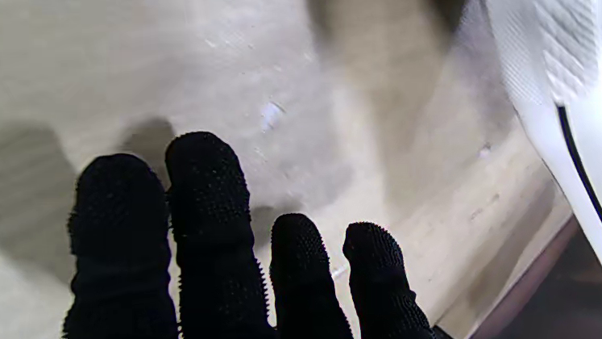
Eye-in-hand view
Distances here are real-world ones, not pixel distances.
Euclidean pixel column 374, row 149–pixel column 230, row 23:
9.8cm.
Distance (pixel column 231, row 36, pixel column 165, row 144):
3.3cm.
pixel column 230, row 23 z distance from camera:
11.4cm.
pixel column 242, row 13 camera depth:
11.5cm.
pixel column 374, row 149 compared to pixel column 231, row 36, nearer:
Pixel column 231, row 36.
